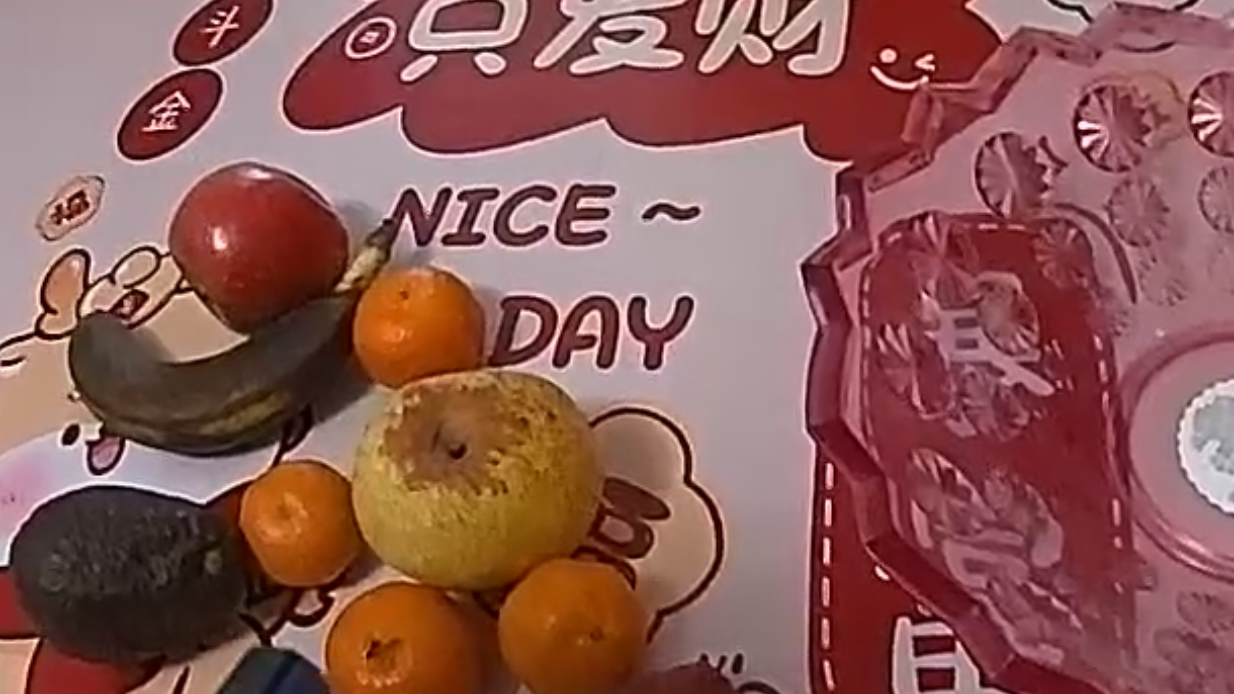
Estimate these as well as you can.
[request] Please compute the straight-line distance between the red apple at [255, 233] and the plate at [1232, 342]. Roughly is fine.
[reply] 0.33 meters
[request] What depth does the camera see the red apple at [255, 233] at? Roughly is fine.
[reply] It's 0.40 meters away.
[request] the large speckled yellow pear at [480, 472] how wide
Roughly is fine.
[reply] Somewhere near 0.07 meters.
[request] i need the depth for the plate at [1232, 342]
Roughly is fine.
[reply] It's about 0.39 meters away.
